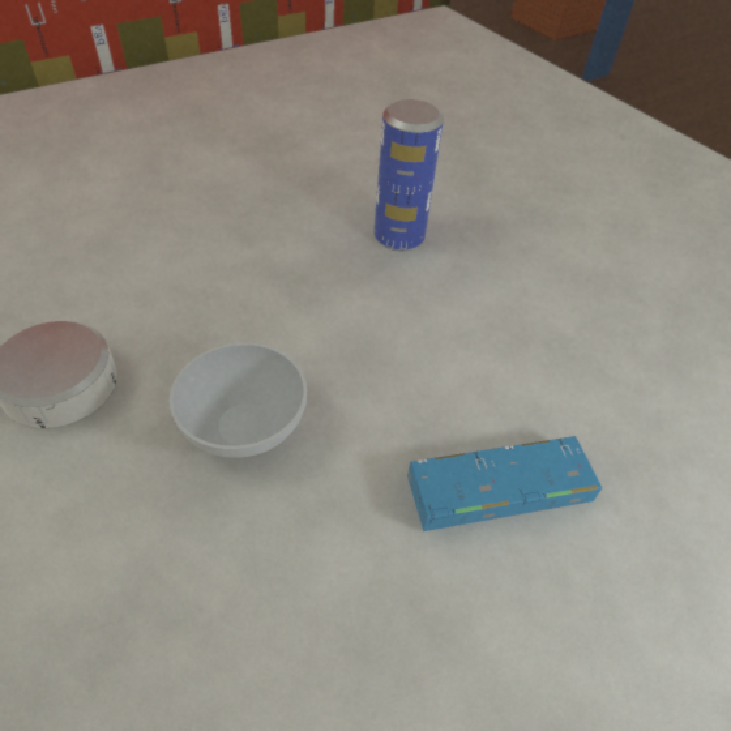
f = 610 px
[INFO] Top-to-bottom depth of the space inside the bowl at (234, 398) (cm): 3.9 centimetres
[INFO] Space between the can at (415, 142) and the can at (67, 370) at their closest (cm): 27.7 centimetres
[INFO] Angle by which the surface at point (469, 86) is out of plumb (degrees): 90 deg
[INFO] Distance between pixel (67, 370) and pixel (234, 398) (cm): 12.2 centimetres
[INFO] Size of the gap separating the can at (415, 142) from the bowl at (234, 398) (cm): 19.8 centimetres
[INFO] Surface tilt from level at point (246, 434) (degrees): 0 deg
